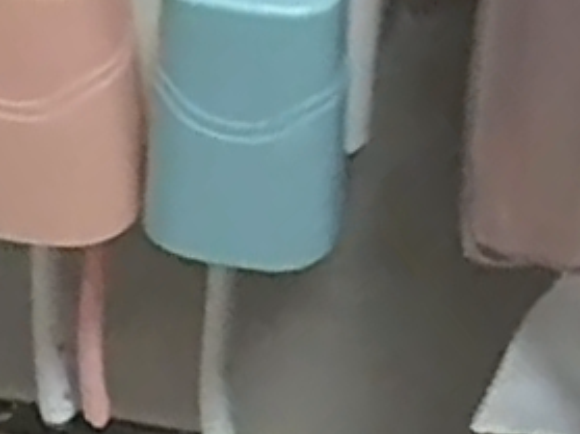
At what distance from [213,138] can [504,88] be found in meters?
0.091

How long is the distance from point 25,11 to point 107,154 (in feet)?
0.193

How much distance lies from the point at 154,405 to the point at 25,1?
12.37 inches

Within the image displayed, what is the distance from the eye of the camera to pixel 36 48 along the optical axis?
400 millimetres

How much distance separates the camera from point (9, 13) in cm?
39.3

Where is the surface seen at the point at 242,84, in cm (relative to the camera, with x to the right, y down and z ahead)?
(-1.5, -4.0, 38.6)

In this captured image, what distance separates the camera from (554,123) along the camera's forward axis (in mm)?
402

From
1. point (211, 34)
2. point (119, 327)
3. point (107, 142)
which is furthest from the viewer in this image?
point (119, 327)

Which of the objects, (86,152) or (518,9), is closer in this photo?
(518,9)

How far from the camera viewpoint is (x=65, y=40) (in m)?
0.399

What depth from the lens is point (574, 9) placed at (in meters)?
0.386

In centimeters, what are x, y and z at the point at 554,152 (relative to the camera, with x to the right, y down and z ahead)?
(8.3, -2.0, 41.0)

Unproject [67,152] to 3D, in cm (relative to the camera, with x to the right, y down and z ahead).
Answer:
(-7.5, -2.2, 42.5)

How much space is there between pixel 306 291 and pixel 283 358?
51mm

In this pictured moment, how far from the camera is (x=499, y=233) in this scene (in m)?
0.424

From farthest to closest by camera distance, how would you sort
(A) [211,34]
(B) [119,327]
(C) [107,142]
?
(B) [119,327], (C) [107,142], (A) [211,34]

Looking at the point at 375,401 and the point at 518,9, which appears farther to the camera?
the point at 375,401

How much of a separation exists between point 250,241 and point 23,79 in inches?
3.55

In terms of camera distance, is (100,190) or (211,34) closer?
(211,34)

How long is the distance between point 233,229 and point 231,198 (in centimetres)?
1.3

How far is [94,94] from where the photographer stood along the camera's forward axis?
1.351 ft

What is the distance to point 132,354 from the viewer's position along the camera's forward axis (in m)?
0.650

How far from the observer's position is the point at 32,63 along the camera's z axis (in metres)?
0.403
